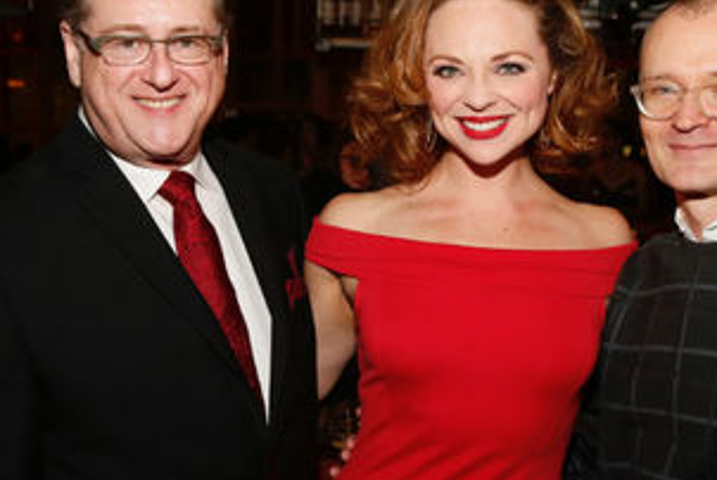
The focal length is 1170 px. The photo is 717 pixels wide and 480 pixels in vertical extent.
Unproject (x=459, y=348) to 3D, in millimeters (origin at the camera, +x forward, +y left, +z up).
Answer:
(1882, -163, -174)

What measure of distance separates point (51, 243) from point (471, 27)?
2.50 feet

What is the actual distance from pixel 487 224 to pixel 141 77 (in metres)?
0.65

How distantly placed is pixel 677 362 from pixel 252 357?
636 mm

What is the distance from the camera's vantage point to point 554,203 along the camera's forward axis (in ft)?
6.84

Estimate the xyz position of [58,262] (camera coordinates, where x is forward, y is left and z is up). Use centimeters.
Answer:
(162, 40, -3)

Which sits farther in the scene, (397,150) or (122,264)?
(397,150)

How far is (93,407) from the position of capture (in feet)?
5.31

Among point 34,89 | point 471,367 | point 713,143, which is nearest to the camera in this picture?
point 713,143

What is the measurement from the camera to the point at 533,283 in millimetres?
1921

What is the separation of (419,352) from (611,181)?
4220 mm

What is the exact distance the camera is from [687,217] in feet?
5.40

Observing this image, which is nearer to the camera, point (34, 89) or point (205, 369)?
point (205, 369)

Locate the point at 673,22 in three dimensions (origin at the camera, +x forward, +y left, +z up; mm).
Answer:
(1587, -433, 300)

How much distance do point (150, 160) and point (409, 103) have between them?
0.54 metres

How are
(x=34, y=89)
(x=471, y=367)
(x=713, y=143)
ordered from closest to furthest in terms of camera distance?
(x=713, y=143)
(x=471, y=367)
(x=34, y=89)

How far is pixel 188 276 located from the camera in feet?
5.58

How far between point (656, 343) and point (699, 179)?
234mm

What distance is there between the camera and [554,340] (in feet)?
6.15

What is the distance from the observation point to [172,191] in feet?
5.91

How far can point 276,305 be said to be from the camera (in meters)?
1.87

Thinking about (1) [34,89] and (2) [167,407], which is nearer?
(2) [167,407]

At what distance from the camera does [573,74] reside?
212cm
